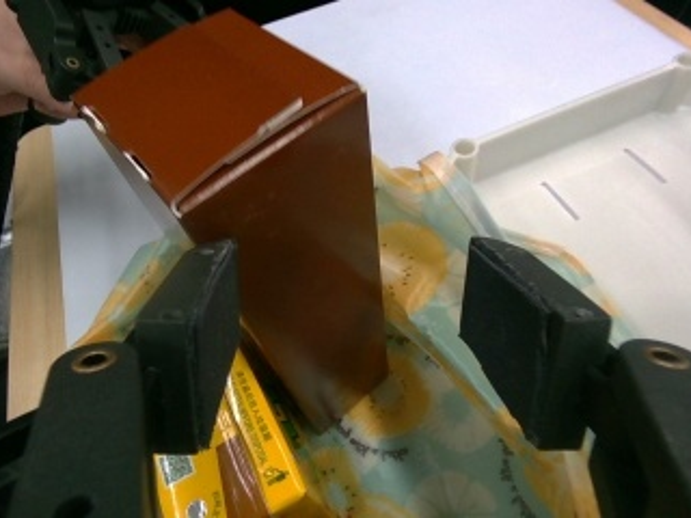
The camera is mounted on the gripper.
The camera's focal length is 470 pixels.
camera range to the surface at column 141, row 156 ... 0.096 meters
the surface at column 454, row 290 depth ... 0.174 meters
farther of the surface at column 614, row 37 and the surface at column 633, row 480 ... The surface at column 614, row 37
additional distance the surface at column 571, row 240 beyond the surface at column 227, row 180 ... 0.194 meters
